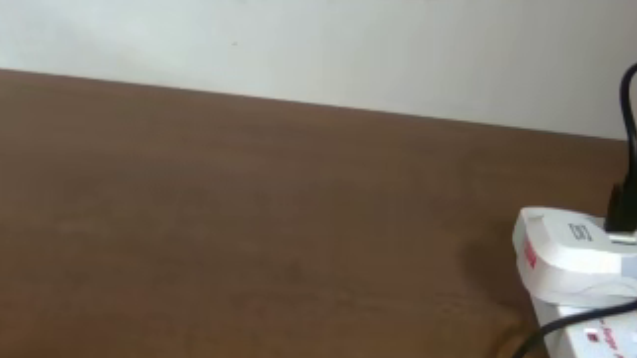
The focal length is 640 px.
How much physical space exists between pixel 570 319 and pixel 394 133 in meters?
0.270

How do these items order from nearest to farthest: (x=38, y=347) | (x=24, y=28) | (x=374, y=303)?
(x=38, y=347)
(x=374, y=303)
(x=24, y=28)

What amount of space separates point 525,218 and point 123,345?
0.237m

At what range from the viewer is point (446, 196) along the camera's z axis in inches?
19.76

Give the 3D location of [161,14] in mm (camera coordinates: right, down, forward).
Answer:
(-149, -155, 591)

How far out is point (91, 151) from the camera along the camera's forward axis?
500mm

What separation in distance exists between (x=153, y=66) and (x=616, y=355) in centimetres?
46.1

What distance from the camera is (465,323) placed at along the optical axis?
379 millimetres

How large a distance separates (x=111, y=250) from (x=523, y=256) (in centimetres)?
24.5

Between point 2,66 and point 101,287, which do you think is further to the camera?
point 2,66

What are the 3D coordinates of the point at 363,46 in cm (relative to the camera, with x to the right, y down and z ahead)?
(3.9, -12.2, 59.8)

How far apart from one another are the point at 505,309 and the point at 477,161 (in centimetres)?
18.9

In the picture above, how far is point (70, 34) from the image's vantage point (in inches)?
23.73

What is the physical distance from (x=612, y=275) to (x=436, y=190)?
17.0 cm

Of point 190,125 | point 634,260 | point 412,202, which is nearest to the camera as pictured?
point 634,260

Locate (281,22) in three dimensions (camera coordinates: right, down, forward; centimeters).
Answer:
(-3.5, -14.4, 58.9)

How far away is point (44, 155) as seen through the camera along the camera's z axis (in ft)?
1.592

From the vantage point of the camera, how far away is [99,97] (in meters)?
0.590

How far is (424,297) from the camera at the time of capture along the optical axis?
0.394 m

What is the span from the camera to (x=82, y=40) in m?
0.606

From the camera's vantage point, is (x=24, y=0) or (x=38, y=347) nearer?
(x=38, y=347)

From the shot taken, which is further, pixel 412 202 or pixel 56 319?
pixel 412 202

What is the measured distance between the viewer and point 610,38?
587 mm
